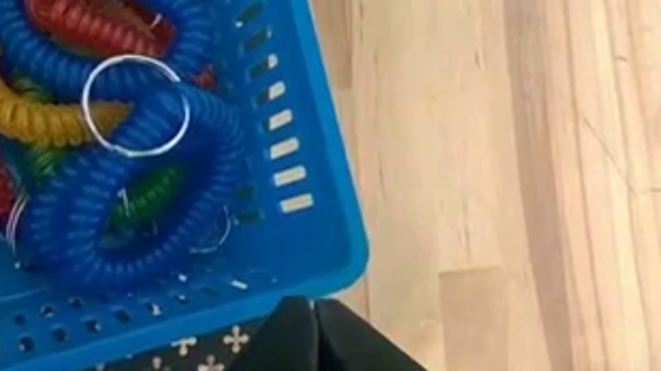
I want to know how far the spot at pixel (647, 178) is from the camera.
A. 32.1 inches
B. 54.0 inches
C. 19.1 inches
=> C
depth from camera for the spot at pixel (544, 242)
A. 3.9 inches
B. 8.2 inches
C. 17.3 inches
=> C
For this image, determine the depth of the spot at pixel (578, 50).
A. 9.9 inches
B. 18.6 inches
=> B
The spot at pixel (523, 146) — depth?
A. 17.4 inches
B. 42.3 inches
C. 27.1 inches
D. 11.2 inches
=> A
